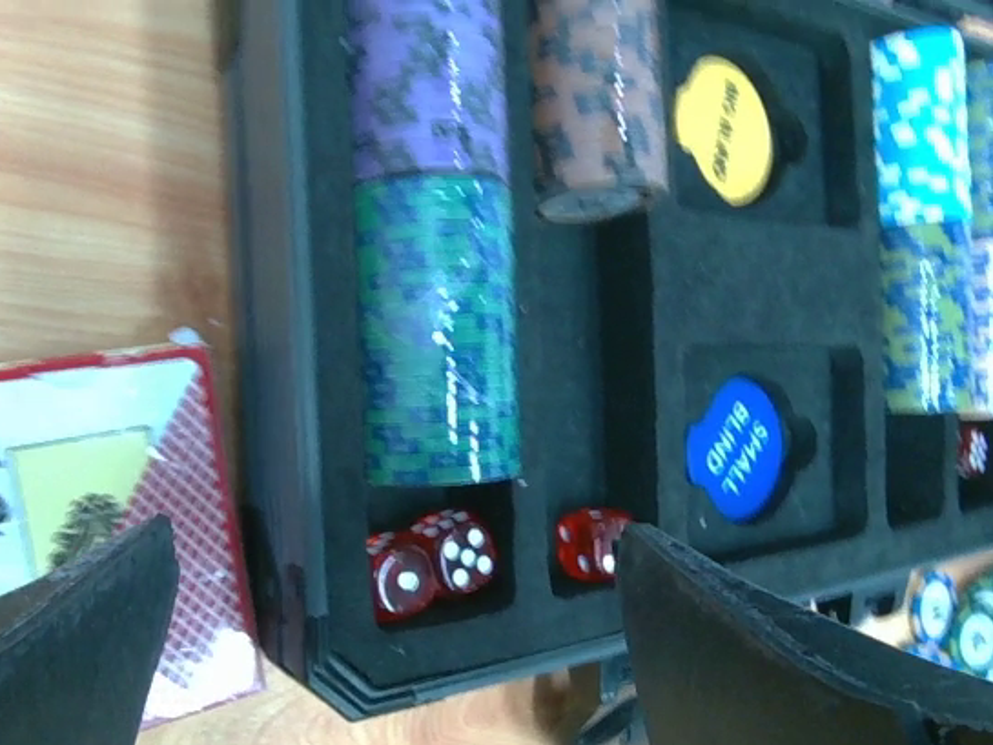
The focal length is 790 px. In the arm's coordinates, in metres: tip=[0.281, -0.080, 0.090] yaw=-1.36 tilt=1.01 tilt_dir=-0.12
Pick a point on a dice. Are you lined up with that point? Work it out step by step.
Dice: pixel (589, 527)
Spot straight below the gripper: (329, 526)
Gap right in the picture ~ 0.084 m
Gap up in the picture ~ -0.002 m
Picture right, in the arm's axes = (cos(yaw), sin(yaw)) = (cos(-1.36), sin(-1.36)) = (0.209, -0.978)
Picture up, in the arm's axes = (-sin(yaw), cos(yaw)) = (0.978, 0.209)
Move = gap right * picture right + gap up * picture up = 0.084 * (0.209, -0.978) + (-0.002) * (0.978, 0.209) = (0.016, -0.083) m
Goal = tip + move = (0.281, -0.080) + (0.016, -0.083) = (0.297, -0.163) m
Length of the move = sqrt(0.016**2 + (-0.083)**2) = 0.085 m
Lined up (within 0.02 m)? 0.085 >= 0.02, so no
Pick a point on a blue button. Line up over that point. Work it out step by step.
Blue button: pixel (738, 432)
Spot straight below the gripper: (329, 526)
Gap right in the picture ~ 0.155 m
Gap up in the picture ~ 0.028 m
Picture right, in the arm's axes = (cos(yaw), sin(yaw)) = (cos(-1.36), sin(-1.36)) = (0.209, -0.978)
Picture up, in the arm's axes = (-sin(yaw), cos(yaw)) = (0.978, 0.209)
Move = gap right * picture right + gap up * picture up = 0.155 * (0.209, -0.978) + 0.028 * (0.978, 0.209) = (0.060, -0.146) m
Goal = tip + move = (0.281, -0.080) + (0.060, -0.146) = (0.341, -0.226) m
Length of the move = sqrt(0.060**2 + (-0.146)**2) = 0.158 m
Already lined up (within 0.02 m)? 0.158 >= 0.02, so no
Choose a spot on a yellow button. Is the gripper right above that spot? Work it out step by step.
Yellow button: pixel (724, 132)
Spot straight below the gripper: (329, 526)
Gap right in the picture ~ 0.146 m
Gap up in the picture ~ 0.129 m
Picture right, in the arm's axes = (cos(yaw), sin(yaw)) = (cos(-1.36), sin(-1.36)) = (0.209, -0.978)
Picture up, in the arm's axes = (-sin(yaw), cos(yaw)) = (0.978, 0.209)
Move = gap right * picture right + gap up * picture up = 0.146 * (0.209, -0.978) + 0.129 * (0.978, 0.209) = (0.157, -0.116) m
Goal = tip + move = (0.281, -0.080) + (0.157, -0.116) = (0.438, -0.196) m
Length of the move = sqrt(0.157**2 + (-0.116)**2) = 0.195 m
Lined up (within 0.02 m)? 0.195 >= 0.02, so no
